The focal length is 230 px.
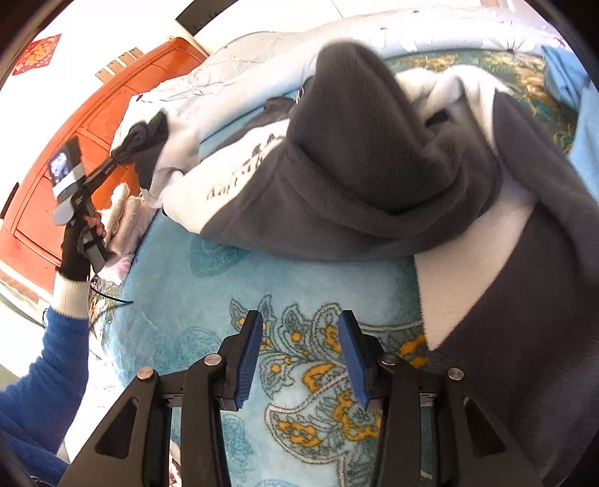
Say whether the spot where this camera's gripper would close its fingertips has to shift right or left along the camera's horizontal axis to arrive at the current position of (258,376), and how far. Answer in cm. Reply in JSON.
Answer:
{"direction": "left", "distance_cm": 3.2}

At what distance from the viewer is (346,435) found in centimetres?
10.9

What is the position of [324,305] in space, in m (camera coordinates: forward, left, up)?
(0.161, -0.019, -0.033)

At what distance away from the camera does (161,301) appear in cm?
29.7

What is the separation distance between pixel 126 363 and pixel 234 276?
294 mm

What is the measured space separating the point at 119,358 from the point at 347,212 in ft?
1.554

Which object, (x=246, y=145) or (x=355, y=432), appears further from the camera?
(x=246, y=145)

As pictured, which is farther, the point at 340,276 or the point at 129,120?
the point at 129,120

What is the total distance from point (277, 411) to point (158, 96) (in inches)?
42.85

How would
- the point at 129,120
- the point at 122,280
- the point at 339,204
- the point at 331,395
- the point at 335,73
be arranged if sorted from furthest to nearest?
the point at 129,120 → the point at 122,280 → the point at 331,395 → the point at 339,204 → the point at 335,73

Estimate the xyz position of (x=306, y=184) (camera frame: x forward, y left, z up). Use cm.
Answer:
(9.2, -0.3, 3.1)

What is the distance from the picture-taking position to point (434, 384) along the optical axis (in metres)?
0.065

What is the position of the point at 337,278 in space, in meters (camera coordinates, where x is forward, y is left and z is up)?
(0.165, -0.029, -0.014)

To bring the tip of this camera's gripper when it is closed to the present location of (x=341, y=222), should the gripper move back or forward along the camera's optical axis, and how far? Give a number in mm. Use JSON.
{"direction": "back", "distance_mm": 35}

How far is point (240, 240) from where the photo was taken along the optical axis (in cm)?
18.7

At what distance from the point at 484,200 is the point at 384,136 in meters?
0.075

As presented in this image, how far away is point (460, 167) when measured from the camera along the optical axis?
0.222 ft

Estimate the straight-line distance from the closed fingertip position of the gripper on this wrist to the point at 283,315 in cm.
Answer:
4.8

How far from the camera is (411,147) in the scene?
6.3 cm

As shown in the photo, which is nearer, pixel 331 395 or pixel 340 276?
pixel 331 395

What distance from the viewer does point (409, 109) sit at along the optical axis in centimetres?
6.5

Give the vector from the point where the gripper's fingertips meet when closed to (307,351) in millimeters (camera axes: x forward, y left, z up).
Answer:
(21, -5, -28)

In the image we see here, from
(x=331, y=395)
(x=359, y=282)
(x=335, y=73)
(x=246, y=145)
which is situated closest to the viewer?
(x=335, y=73)

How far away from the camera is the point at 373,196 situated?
0.081 meters

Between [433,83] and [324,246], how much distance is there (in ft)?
0.456

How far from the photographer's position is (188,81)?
2.340ft

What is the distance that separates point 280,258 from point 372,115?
154mm
